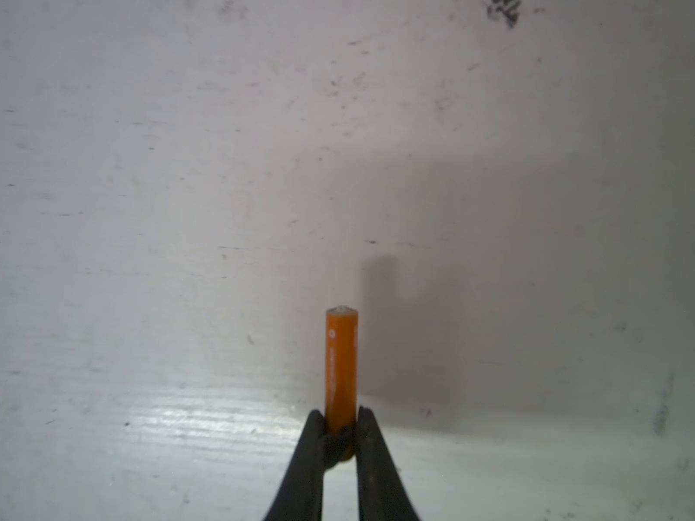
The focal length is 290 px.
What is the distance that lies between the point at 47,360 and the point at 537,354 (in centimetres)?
19.0

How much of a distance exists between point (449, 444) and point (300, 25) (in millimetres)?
154

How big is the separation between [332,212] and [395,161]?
0.093 ft

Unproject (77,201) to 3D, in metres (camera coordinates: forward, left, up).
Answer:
(0.111, 0.105, 0.021)

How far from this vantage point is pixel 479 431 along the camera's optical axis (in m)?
0.111

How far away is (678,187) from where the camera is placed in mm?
103

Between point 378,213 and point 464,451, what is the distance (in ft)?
0.293

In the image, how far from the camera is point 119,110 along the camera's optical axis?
10.8cm

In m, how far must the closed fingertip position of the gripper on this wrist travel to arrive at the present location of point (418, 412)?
0.034

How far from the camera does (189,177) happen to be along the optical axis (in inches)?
4.26

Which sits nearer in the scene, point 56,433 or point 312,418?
point 312,418

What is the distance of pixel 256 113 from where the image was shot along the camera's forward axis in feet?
0.348

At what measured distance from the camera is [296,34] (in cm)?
10.4

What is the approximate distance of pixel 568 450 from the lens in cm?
11.0

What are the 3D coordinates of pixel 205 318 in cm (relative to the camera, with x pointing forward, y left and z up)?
(11.1, 5.4, -2.1)

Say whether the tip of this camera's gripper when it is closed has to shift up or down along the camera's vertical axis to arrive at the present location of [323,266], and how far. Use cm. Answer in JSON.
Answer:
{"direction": "up", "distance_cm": 4.7}

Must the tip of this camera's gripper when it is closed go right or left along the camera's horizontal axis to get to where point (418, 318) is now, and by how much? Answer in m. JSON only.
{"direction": "right", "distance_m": 0.029}

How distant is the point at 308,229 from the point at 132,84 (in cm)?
8.3

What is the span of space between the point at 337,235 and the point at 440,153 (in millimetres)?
46

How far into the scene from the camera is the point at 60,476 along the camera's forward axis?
4.67 inches

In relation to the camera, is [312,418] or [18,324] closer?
[312,418]

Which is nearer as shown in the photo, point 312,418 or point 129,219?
point 312,418

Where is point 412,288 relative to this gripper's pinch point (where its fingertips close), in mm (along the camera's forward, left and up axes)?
(14, -27, 39)

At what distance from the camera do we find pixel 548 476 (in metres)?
0.111

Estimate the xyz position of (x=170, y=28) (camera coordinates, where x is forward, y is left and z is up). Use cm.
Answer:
(10.5, 6.6, 8.0)
